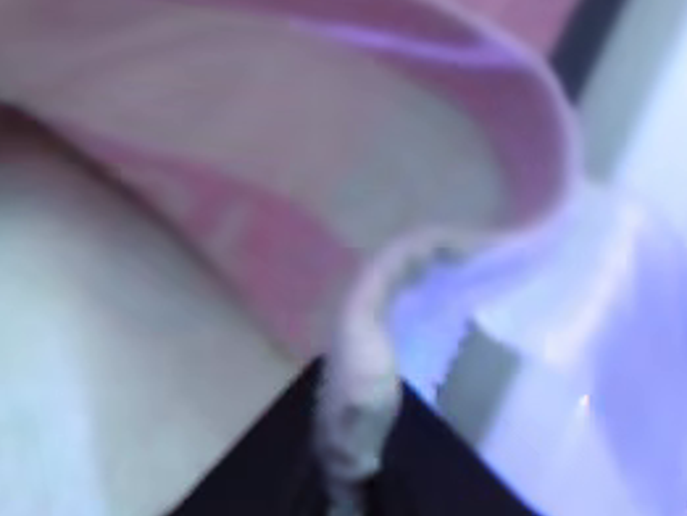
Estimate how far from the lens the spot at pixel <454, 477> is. It's roughly 4.1 in from the lens.
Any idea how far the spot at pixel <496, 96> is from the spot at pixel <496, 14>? Just about 3.5 in.
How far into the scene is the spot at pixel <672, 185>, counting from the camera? Depth: 10.0 in.
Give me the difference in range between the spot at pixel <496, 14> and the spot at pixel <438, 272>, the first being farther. It's 4.7 in farther away.
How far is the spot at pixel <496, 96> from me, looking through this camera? Looks like 6.0 in.
